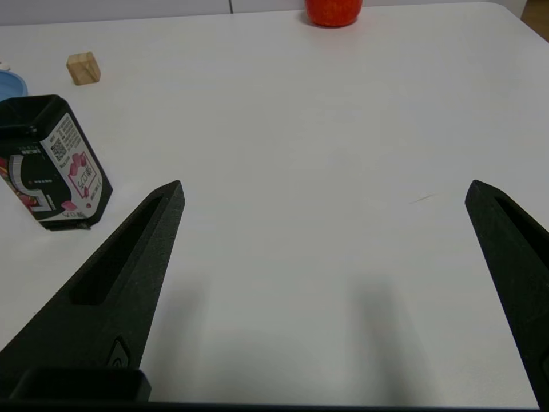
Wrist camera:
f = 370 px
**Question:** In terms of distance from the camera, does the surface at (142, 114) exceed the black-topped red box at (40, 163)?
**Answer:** yes

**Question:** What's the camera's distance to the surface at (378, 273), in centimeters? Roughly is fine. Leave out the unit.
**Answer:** 22

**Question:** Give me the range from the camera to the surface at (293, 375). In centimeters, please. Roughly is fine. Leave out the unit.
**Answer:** 18

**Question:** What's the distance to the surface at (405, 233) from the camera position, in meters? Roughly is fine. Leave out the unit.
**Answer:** 0.24

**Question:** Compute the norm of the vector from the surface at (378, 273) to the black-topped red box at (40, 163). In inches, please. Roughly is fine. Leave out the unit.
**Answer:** 8

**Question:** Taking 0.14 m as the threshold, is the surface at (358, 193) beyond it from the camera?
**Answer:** yes

